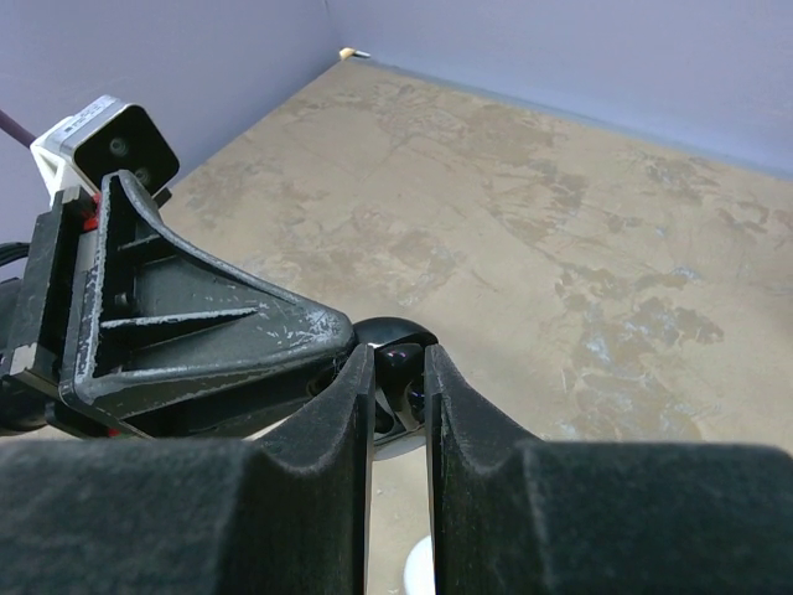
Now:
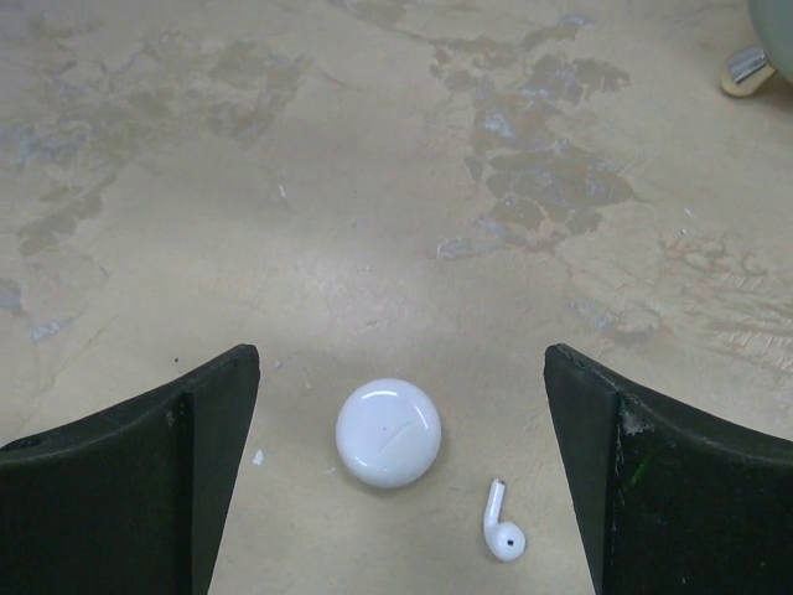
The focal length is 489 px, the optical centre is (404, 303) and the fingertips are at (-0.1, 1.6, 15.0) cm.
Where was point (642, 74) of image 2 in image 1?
[736, 335]
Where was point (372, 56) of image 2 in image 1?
[512, 265]
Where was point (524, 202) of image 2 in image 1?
[603, 420]
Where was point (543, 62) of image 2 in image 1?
[649, 303]
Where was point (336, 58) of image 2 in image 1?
[484, 260]
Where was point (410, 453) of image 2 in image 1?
out of view
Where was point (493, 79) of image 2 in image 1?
[604, 308]
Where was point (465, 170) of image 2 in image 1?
[561, 379]
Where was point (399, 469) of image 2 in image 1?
out of view
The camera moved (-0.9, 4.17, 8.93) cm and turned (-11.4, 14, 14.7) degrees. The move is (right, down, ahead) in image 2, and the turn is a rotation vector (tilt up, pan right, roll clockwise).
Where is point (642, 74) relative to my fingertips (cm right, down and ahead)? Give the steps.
Same point in image 1: (736, 335)
Lens distortion: small
Corrected for the turn = (736, 335) rotated by (11.4, -14, -14.7) degrees = (575, 177)
Disparity in y = 177 - 74 = 103 px
Pixels from centre = 177 - 303 = -126 px
Depth = (focal length * move down - pixels from centre * move ahead) / disparity = (489 * 4.17 - (-126) * 8.93) / 103 = (2039.13 - (-1125.18)) / 103 = 3164.31 / 103 = 30.7 cm
Right of the camera ≈ 15.2 cm
Down from the camera ≈ -14.6 cm
From the fingertips = (right, down, depth) - fingertips = (15.2, -14.6, 30.7) - (-0.1, 1.6, 15.0) = (15.3, -16.2, 15.7) cm
Between the fingers? no
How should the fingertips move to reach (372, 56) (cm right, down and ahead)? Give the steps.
Same point in image 1: (512, 265)
Lens distortion: small
Corrected for the turn = (512, 265) rotated by (11.4, -14, -14.7) degrees = (367, 155)
Disparity in y = 155 - 56 = 99 px
Pixels from centre = 155 - 303 = -148 px
Depth = (focal length * move down - pixels from centre * move ahead) / disparity = (489 * 4.17 - (-148) * 8.93) / 99 = (2039.13 - (-1321.64)) / 99 = 3360.77 / 99 = 33.9 cm
Right of the camera ≈ -2.3 cm
Down from the camera ≈ -17.3 cm
From the fingertips = (right, down, depth) - fingertips = (-2.3, -17.3, 33.9) - (-0.1, 1.6, 15.0) = (-2.2, -18.9, 18.9) cm
Between the fingers? no
